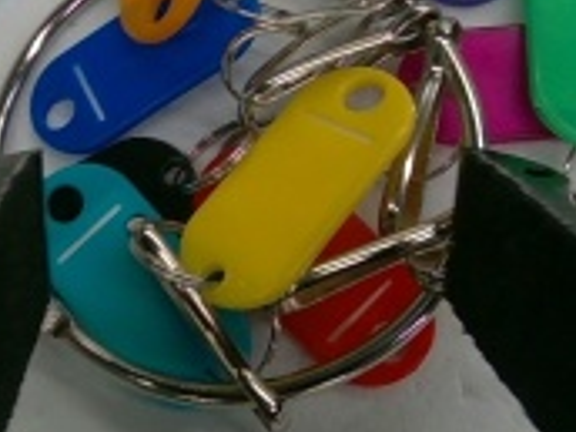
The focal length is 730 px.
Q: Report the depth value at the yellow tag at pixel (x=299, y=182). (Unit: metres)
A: 0.114 m
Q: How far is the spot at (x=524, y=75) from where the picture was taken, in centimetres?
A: 13.4 cm
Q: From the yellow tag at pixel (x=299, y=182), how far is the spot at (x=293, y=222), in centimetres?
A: 0.7 cm
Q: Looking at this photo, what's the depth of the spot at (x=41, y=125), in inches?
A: 5.1 in
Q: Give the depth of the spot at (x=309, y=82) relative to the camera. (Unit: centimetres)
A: 12.4 cm
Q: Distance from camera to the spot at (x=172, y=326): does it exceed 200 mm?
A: no
